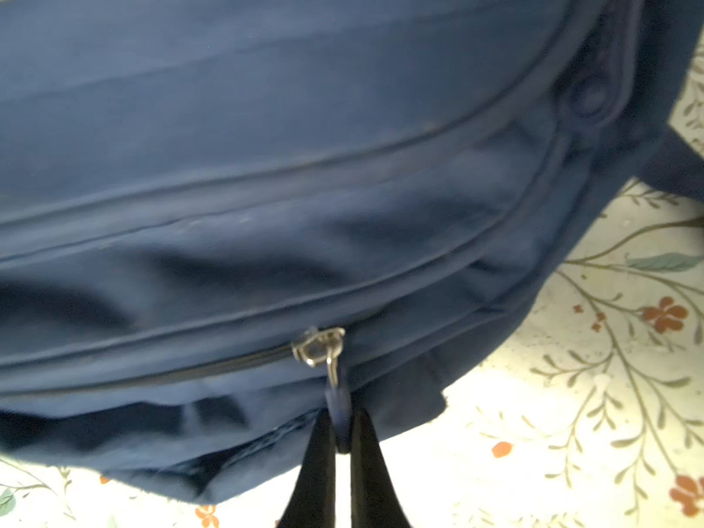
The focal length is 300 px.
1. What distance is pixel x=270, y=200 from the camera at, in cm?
Looks like 6.9 cm.
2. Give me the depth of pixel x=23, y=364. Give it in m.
Roughly 0.073 m from the viewpoint.
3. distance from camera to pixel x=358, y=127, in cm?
The camera is 6.6 cm from pixel x=358, y=127.
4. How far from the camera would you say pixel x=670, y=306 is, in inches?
5.4 in.
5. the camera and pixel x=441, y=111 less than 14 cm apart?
yes
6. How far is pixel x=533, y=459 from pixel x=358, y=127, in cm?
Somewhere around 16.8 cm.
